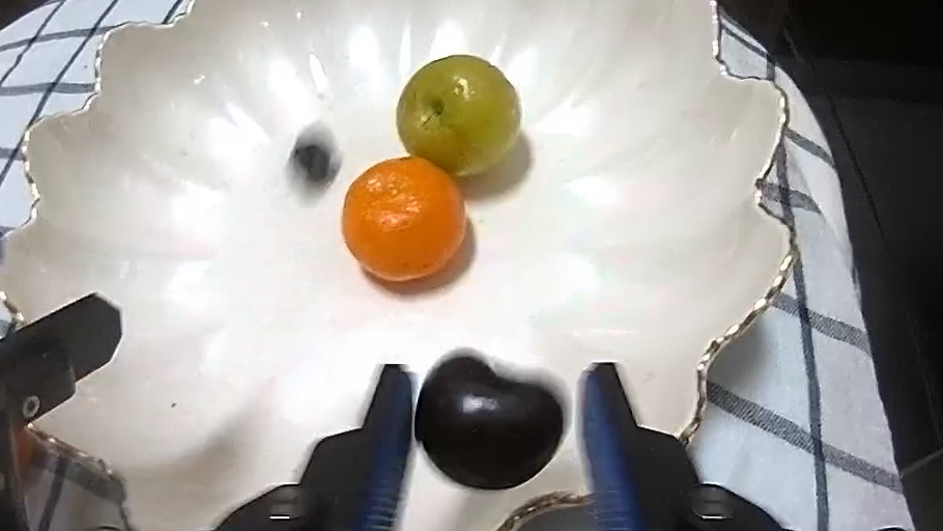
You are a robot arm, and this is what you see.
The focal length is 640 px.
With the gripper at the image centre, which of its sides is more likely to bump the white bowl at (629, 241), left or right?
Right.
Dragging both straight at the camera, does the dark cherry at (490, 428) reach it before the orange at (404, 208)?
Yes.
